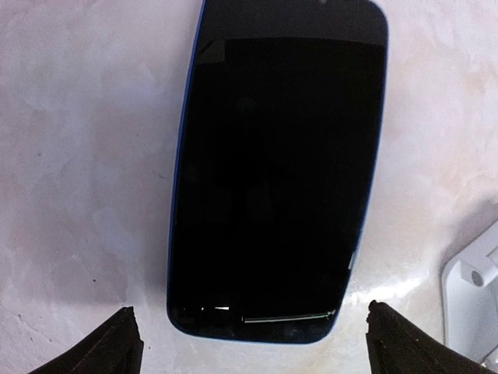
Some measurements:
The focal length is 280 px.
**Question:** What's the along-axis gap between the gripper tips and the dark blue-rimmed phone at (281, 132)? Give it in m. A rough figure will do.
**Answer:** 0.03

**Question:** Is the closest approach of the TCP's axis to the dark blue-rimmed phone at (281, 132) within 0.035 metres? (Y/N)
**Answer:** N

